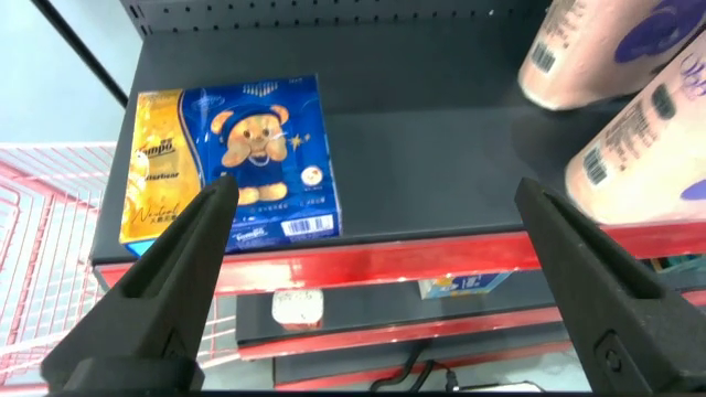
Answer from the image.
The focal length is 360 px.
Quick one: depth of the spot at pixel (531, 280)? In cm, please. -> 71.0
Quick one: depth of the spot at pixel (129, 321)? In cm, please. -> 7.2
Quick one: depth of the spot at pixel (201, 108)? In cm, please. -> 29.8
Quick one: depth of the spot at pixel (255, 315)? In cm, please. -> 67.0
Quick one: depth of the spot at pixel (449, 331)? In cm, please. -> 70.3
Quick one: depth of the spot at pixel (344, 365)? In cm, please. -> 100.8
